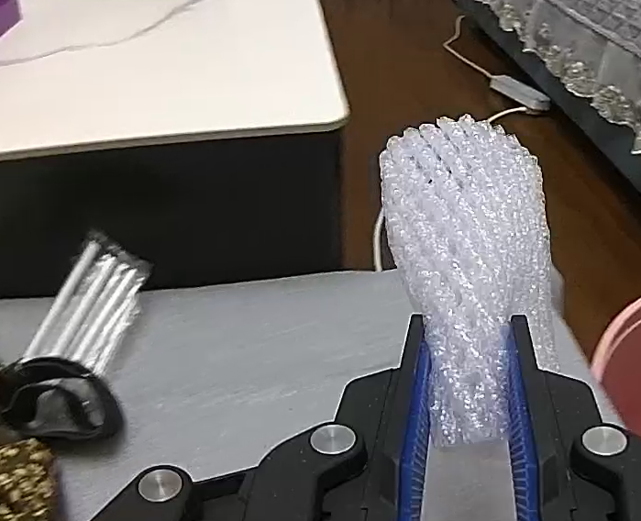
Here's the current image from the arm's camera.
Compute the depth of the spot at [226, 149] in camera coordinates.
A. 57.1 centimetres B. 27.7 centimetres
B. 27.7 centimetres
Compute the depth of the spot at [380, 324] in camera coordinates.
A. 15.8 centimetres B. 30.4 centimetres C. 58.4 centimetres D. 112.0 centimetres
B. 30.4 centimetres
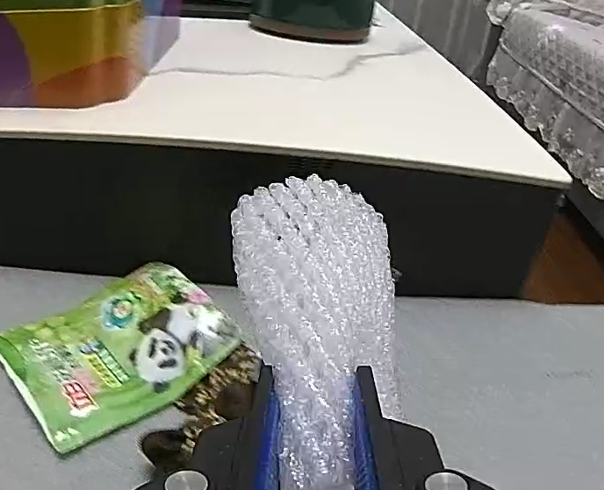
Compute the depth of the spot at [506, 264] in camera coordinates.
A. 35.1 centimetres B. 17.0 centimetres
A. 35.1 centimetres
Compute the depth of the spot at [380, 186] in camera coordinates.
A. 31.3 centimetres B. 103.4 centimetres C. 56.9 centimetres D. 188.1 centimetres
A. 31.3 centimetres
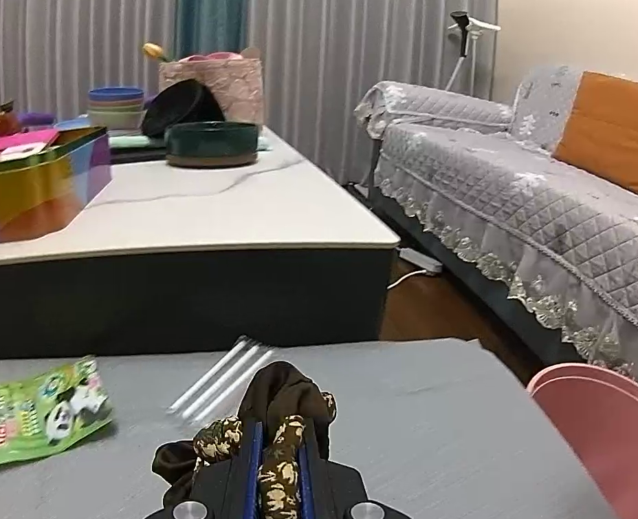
Compute the depth of the spot at [295, 304] in camera coordinates.
A. 135.8 centimetres B. 35.1 centimetres C. 69.1 centimetres D. 17.9 centimetres
B. 35.1 centimetres
Compute the depth of the spot at [245, 170] in camera coordinates.
A. 39.2 centimetres B. 86.2 centimetres C. 58.1 centimetres
C. 58.1 centimetres
